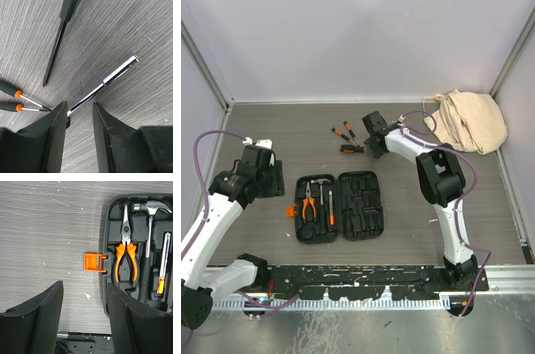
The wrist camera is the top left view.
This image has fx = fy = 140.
In the pointing direction, the distance still to close between the jaws and the driver @ (112,77) is 0.6 cm.
The remaining forward travel before the fingers are even with the black screwdriver @ (55,47) is 3.3 cm.
Centering the tool tip on the black screwdriver @ (55,47) calls for a sideways translation of 2.3 cm to the left.
Relative to the gripper, the driver @ (112,77) is on the right.
